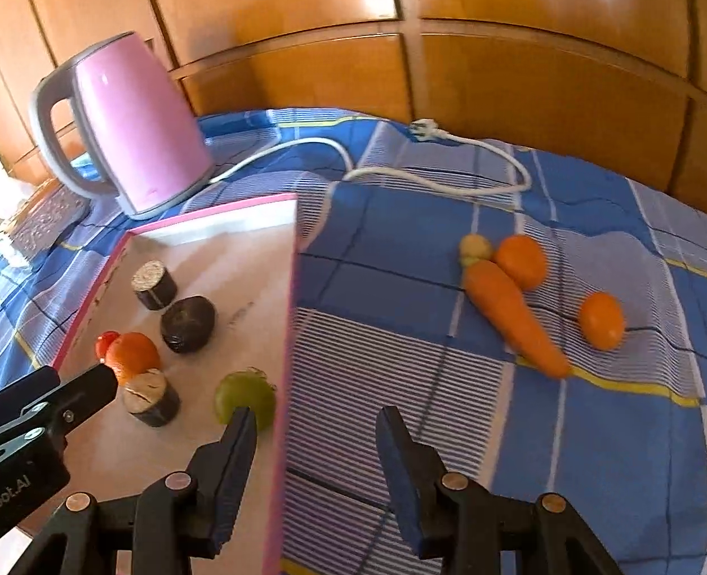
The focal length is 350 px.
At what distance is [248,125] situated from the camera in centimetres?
47.8

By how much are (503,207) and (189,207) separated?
1.079 ft

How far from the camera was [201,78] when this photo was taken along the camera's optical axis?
459 millimetres

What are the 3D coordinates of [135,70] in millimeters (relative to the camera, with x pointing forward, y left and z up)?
(278, 234, 258)

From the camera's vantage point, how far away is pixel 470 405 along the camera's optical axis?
7.01 inches

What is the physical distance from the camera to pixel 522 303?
20.1 cm

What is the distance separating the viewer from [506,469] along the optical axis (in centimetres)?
14.8

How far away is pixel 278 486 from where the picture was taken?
5.35 inches

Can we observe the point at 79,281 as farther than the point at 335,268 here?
Yes

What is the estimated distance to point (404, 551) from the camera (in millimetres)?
124

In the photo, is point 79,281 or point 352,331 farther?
point 79,281

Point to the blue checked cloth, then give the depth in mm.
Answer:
[436, 407], 179 mm

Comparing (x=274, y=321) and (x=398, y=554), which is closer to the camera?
(x=398, y=554)

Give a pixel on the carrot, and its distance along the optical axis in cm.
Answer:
[512,309], 20.0 cm

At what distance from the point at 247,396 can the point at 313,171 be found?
0.268m

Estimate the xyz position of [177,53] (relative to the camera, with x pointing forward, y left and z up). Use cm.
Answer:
(42.8, 27.7, 40.6)

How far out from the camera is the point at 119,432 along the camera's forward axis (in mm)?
175

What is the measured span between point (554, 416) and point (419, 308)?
0.113m

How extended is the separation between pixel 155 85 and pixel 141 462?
0.389 meters
